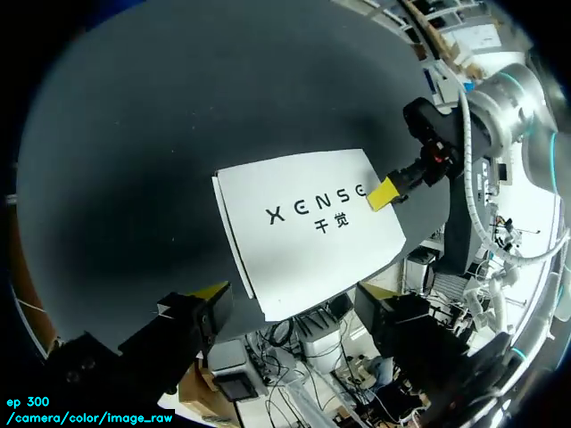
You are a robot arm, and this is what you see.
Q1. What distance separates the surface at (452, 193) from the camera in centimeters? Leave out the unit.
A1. 75.9

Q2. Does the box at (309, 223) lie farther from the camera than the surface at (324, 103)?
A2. no

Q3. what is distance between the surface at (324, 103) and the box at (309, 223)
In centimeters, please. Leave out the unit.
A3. 19.9

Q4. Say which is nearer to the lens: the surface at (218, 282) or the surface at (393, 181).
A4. surface at (393, 181)

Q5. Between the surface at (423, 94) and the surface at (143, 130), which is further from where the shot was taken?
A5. surface at (423, 94)

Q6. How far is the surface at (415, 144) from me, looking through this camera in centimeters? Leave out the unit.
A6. 36.0

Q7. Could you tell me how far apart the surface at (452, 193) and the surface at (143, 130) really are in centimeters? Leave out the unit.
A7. 122.9

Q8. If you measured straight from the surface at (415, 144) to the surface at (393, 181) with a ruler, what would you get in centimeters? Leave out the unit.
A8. 29.9

